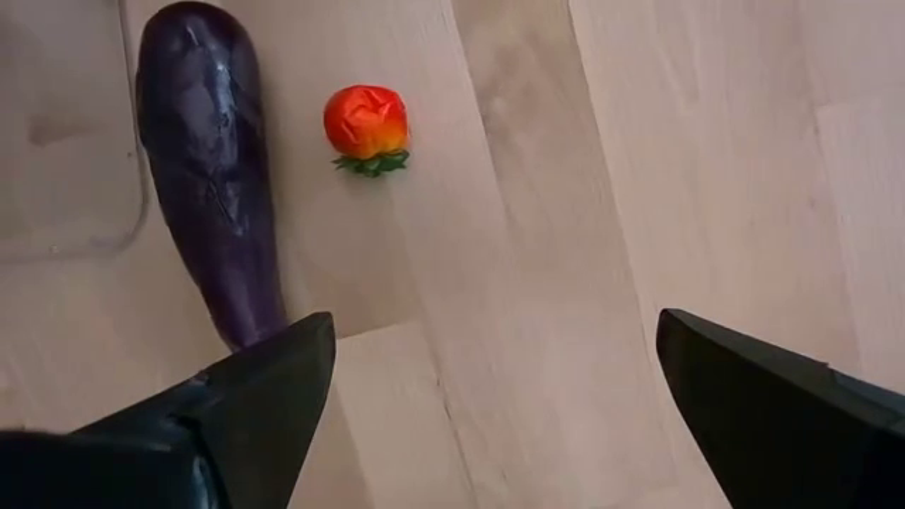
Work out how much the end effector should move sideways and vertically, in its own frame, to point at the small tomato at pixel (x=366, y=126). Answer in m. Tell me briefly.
Move 0.042 metres to the left and 0.040 metres up.
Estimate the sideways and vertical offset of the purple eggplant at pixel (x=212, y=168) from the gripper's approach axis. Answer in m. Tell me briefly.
Move 0.098 metres to the left and 0.026 metres up.
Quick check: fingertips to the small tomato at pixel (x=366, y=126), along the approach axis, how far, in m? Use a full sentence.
The forward distance from the fingertips along the tool axis to the small tomato at pixel (x=366, y=126) is 0.081 metres.
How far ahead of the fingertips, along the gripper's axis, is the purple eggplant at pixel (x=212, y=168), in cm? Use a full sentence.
To be level with the purple eggplant at pixel (x=212, y=168), the gripper must still advance 7.2 centimetres.
